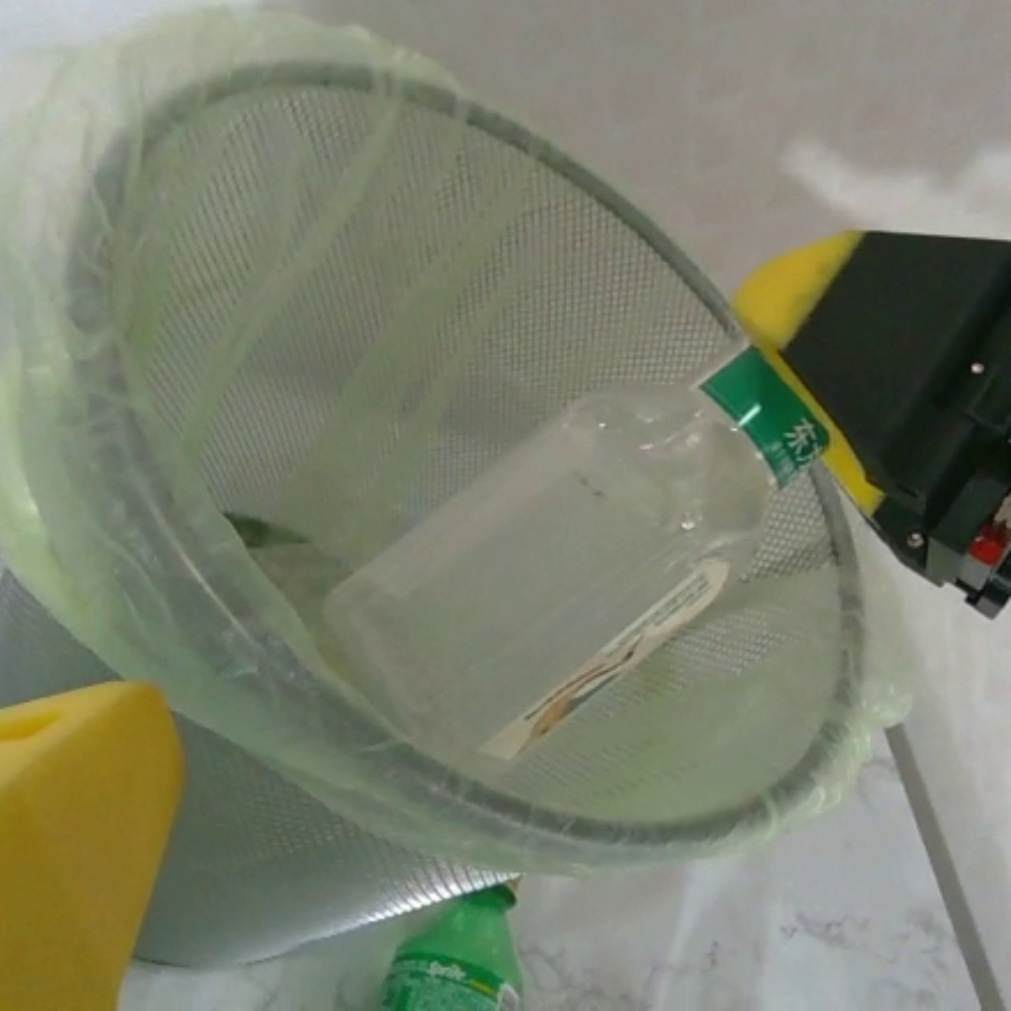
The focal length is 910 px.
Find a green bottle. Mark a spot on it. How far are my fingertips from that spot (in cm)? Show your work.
Where the fingertips would meet: pixel (600, 735), depth ≈ 9.5 cm
Green bottle: pixel (459, 966), depth ≈ 38.5 cm
Forward = object depth - fingertip depth = 38.5 - 9.5 = 29.0 cm
Right of the fingertips ≈ -5.8 cm
Down from the fingertips ≈ 19.1 cm
Total distance = sqrt(forward^2 + right^2 + down^2) = sqrt(29.0^2 + (-5.8)^2 + 19.1^2) = 35.2 cm
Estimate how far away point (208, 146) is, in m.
0.237
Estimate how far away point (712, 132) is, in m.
0.512
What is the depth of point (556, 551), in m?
0.226
